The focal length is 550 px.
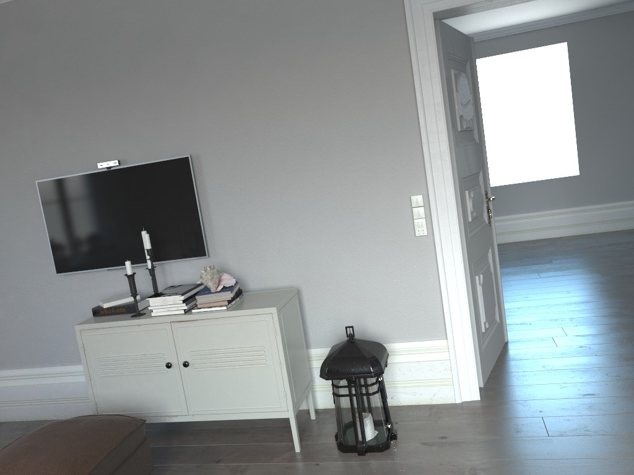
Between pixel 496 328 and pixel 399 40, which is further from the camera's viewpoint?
pixel 496 328

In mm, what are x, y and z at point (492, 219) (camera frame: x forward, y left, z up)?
(3699, -1183, 95)

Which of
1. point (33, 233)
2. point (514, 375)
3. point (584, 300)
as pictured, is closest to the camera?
point (514, 375)

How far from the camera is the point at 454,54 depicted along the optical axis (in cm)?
315

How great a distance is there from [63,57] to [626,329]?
3.99 meters

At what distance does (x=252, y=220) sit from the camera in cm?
317

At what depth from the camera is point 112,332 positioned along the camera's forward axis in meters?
2.89

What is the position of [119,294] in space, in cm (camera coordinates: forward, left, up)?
(345, 124, -38)

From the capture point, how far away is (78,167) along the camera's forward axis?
11.1ft

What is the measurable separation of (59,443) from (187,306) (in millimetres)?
850

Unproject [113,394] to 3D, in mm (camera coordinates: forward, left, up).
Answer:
(2954, 1094, -863)

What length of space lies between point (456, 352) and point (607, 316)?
1683 mm

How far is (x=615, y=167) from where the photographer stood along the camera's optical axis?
6.92 meters

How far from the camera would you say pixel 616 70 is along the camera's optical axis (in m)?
6.74

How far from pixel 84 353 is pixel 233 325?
0.88 meters

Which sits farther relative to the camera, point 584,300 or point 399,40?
point 584,300

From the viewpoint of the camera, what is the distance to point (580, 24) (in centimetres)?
676

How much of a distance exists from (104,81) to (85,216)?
0.83m

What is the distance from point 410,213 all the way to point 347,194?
0.35 meters

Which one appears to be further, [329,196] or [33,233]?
[33,233]

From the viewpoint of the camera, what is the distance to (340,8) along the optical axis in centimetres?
287

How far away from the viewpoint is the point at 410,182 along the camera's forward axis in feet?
9.62

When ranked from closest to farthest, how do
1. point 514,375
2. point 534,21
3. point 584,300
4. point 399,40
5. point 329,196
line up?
1. point 399,40
2. point 329,196
3. point 514,375
4. point 584,300
5. point 534,21
